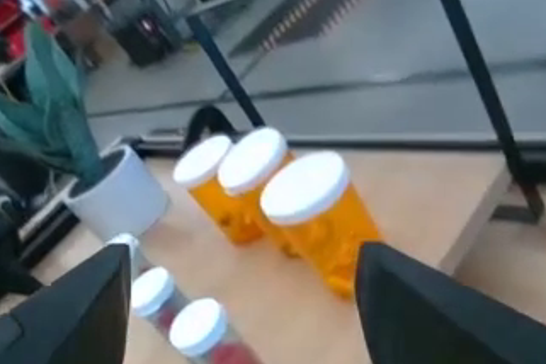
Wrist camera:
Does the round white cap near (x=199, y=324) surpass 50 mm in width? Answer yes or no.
No.
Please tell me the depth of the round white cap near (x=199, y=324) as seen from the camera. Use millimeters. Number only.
243
